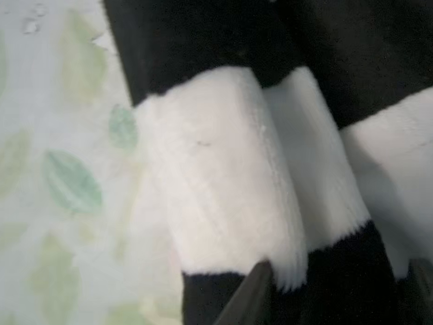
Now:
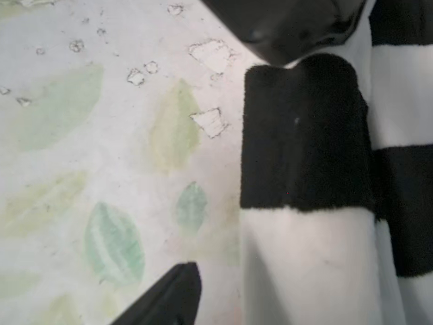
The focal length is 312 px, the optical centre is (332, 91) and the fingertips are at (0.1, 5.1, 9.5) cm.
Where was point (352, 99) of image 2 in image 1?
out of view
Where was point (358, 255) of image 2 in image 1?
[232, 123]
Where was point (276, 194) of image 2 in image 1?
[139, 85]
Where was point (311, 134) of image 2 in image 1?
out of view
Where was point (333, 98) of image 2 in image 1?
out of view
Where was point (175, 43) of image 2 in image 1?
out of view
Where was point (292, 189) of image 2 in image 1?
[146, 74]
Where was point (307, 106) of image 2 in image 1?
out of view
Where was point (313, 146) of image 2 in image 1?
[142, 14]
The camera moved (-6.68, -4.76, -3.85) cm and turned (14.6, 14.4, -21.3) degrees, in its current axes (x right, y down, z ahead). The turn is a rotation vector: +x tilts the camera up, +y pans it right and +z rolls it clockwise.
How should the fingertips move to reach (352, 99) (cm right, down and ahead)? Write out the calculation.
Match in image 1: out of view, so can't triangulate
Depth by eye ≈ 14.1 cm
Right of the camera = (x - centre x) * depth / focal length = (352 - 332) * 14.1 / 312 = 0.9 cm
Down from the camera = (y - centre y) * depth / focal length = (99 - 91) * 14.1 / 312 = 0.4 cm
Offset = (right, down, depth) - fingertips = (0.9, 0.4, 14.1) - (0.1, 5.1, 9.5) = (0.8, -4.7, 4.6) cm
Between the fingers? no
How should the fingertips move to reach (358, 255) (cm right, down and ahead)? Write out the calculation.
Match in image 1: (232, 123)
Lens distortion: small
Without the rotation = (232, 123) rotated by (-14.6, -14.4, 21.3) degrees = (107, 152)
Disparity in x = 107 - 358 = -251 px
Pixels from centre = 107 - 332 = -225 px
Depth = (focal length * move right - pixels from centre * move ahead) / disparity = (312 * (-6.68) - (-225) * (-3.85)) / (-251) = (-2084.16 - 866.25) / (-251) = -2950.41 / (-251) = 11.8 cm
Right of the camera ≈ 1.0 cm
Down from the camera ≈ 5.8 cm
Offset = (right, down, depth) - fingertips = (1.0, 5.8, 11.8) - (0.1, 5.1, 9.5) = (0.9, 0.7, 2.3) cm
Between the fingers? no
